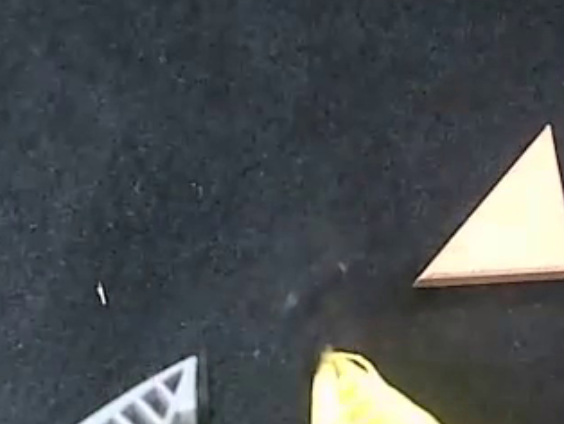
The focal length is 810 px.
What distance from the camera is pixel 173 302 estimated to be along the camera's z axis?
0.17m

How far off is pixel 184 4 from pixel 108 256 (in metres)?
0.07

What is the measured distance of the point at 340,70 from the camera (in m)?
0.20

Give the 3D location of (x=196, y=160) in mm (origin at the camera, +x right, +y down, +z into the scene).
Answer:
(-19, -11, 183)

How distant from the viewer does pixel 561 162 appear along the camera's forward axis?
192mm

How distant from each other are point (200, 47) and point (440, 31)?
5.8 centimetres

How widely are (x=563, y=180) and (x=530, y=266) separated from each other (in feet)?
0.09

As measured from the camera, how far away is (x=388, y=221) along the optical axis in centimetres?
18.3

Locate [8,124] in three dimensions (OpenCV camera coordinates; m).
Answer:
(-0.061, -0.020, 0.182)

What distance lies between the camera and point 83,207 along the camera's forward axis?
17.7cm

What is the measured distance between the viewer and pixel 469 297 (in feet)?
0.59

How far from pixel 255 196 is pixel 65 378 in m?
0.06

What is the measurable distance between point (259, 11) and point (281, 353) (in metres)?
0.08

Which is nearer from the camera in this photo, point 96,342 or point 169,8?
point 96,342

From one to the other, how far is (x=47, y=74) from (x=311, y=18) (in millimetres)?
64

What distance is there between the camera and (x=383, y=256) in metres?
0.18

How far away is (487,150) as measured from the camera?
191 mm

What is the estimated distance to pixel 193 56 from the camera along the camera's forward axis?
0.19 m

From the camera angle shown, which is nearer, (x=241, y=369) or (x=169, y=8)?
(x=241, y=369)

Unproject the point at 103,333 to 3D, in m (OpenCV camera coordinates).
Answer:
(-0.037, 0.025, 0.169)
